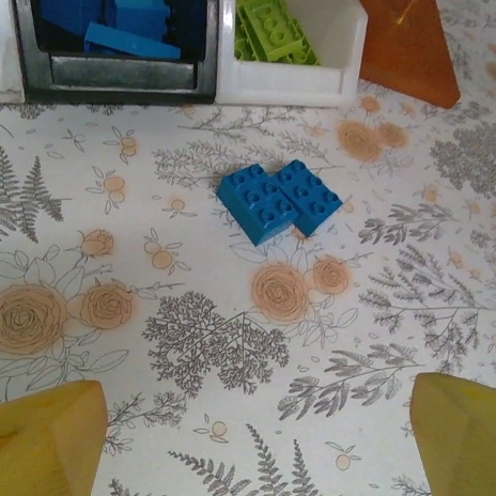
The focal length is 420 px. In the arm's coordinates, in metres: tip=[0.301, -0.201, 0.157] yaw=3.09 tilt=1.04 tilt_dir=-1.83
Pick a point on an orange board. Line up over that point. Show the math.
Orange board: at (407, 58)
Where the gripper would land: (166, 455)
Gap right in the image ≈ 0.205 m
Gap up in the image ≈ 0.368 m
Image right, in the arm's axes = (cos(yaw), sin(yaw)) = (cos(3.09), sin(3.09)) = (-0.999, 0.052)
Image up, in the arm's axes = (-sin(yaw), cos(yaw)) = (-0.052, -0.999)
Move = gap right * image right + gap up * image up = 0.205 * (-0.999, 0.052) + 0.368 * (-0.052, -0.999) = (-0.224, -0.357) m
Goal = tip + move = (0.301, -0.201) + (-0.224, -0.357) = (0.077, -0.558) m
Length of the move = sqrt((-0.224)^2 + (-0.357)^2) = 0.421 m
Already lined up (within 0.02 m)? 0.421 >= 0.02, so no
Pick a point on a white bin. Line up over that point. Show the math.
White bin: at (330, 15)
Where the gripper would land: (166, 455)
Gap right in the image ≈ 0.091 m
Gap up in the image ≈ 0.318 m
Image right, in the arm's axes = (cos(yaw), sin(yaw)) = (cos(3.09), sin(3.09)) = (-0.999, 0.052)
Image up, in the arm's axes = (-sin(yaw), cos(yaw)) = (-0.052, -0.999)
Move = gap right * image right + gap up * image up = 0.091 * (-0.999, 0.052) + 0.318 * (-0.052, -0.999) = (-0.107, -0.313) m
Goal = tip + move = (0.301, -0.201) + (-0.107, -0.313) = (0.194, -0.514) m
Length of the move = sqrt((-0.107)^2 + (-0.313)^2) = 0.331 m
Already lined up (within 0.02 m)? 0.331 >= 0.02, so no
